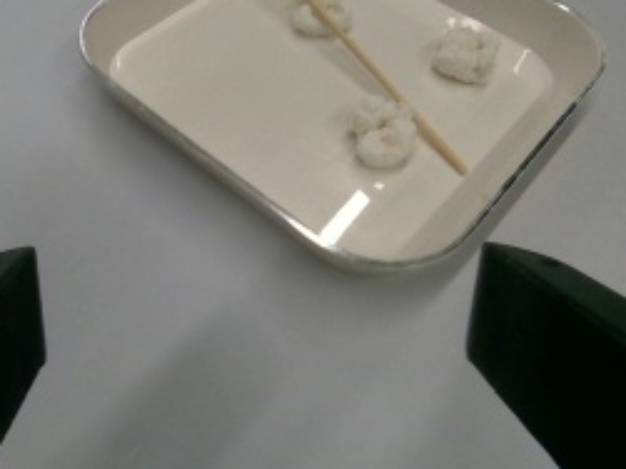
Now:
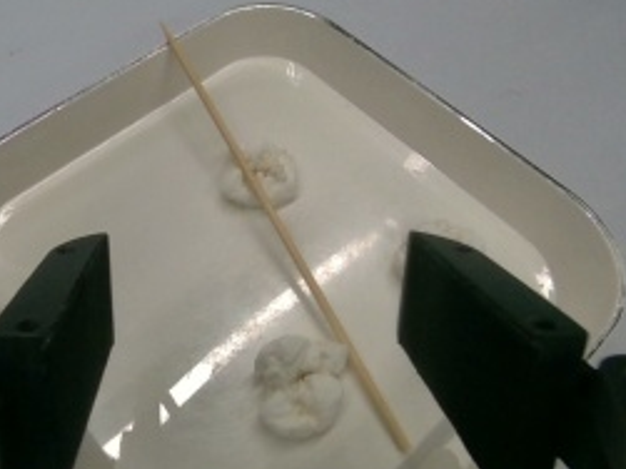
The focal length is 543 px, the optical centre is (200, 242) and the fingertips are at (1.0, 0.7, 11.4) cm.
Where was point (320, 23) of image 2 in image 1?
out of view
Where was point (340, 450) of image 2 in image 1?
[418, 172]
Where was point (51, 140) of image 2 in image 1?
out of view
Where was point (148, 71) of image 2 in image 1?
out of view
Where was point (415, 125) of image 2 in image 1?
out of view
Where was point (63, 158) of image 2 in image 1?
[163, 13]
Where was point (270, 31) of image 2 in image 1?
out of view
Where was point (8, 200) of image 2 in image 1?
[126, 43]
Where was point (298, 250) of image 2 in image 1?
[365, 56]
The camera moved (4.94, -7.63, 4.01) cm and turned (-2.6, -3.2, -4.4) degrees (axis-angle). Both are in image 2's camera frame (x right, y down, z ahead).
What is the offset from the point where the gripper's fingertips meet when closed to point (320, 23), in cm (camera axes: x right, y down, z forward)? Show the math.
Match in image 1: out of view, so can't triangulate
Depth ~ 18.7 cm
Right of the camera = (x - centre x) * depth / focal length = (320 - 200) * 18.7 / 543 = 4.1 cm
Down from the camera = (y - centre y) * depth / focal length = (23 - 242) * 18.7 / 543 = -7.5 cm
From the fingertips = (right, down, depth) - fingertips = (4.1, -7.5, 18.7) - (1.0, 0.7, 11.4) = (3.1, -8.2, 7.3) cm
If I closed now, would that point be between the fingertips? no
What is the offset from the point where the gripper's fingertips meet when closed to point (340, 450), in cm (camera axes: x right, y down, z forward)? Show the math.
Match in image 1: (418, 172)
Lens distortion: small
Corrected for the turn = (418, 172) rotated by (2.6, 3.2, 4.4) degrees = (461, 163)
Shift in y = 163 - 450 = -287 px
Pixels from centre = 163 - 242 = -79 px
Depth = (focal length * move down - pixels from centre * move ahead) / shift = (543 * (-7.63) - (-79) * 4.01) / (-287) = (-4143.09 - (-316.79)) / (-287) = -3826.3 / (-287) = 13.3 cm
Right of the camera = (x - centre x) * depth / focal length = (340 - 200) * 13.3 / 543 = 3.4 cm
Down from the camera = (y - centre y) * depth / focal length = (450 - 242) * 13.3 / 543 = 5.1 cm
From the fingertips = (right, down, depth) - fingertips = (3.4, 5.1, 13.3) - (1.0, 0.7, 11.4) = (2.4, 4.4, 1.9) cm
If I closed now, would that point be between the fingertips? no
